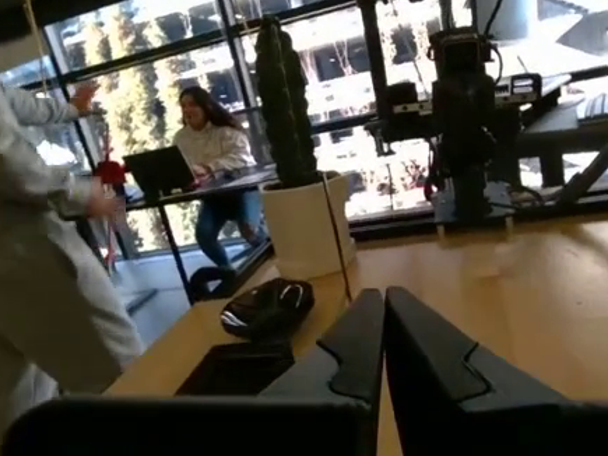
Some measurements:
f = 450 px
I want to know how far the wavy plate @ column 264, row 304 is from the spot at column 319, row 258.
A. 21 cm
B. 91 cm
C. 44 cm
A. 21 cm
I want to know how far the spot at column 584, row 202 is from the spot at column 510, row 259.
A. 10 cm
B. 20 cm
B. 20 cm
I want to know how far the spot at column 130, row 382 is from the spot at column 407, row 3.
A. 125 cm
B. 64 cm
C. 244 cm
A. 125 cm
